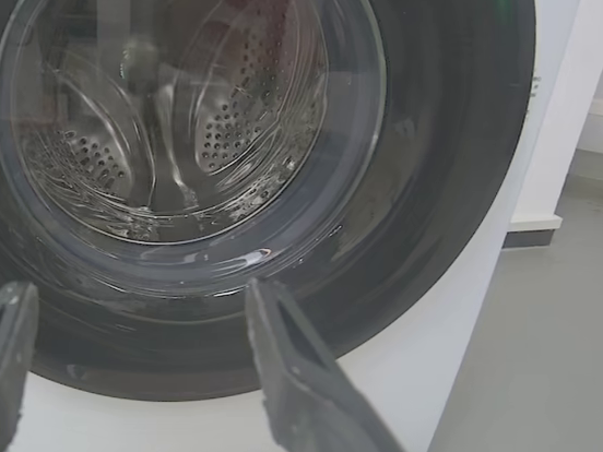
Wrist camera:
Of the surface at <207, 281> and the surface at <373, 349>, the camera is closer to the surface at <207, 281>.
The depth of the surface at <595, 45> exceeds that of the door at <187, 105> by 79 centimetres.
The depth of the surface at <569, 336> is 110 centimetres.
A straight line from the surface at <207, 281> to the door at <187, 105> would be 16 centimetres long.
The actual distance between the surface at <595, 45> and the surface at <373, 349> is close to 96 centimetres.
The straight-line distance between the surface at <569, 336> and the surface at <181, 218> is 86 centimetres.
